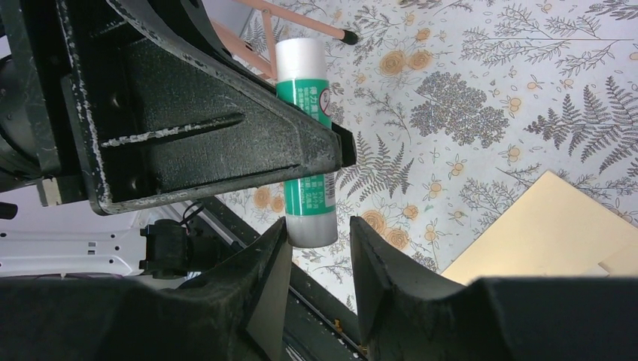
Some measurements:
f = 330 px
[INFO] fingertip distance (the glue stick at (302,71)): 69 mm
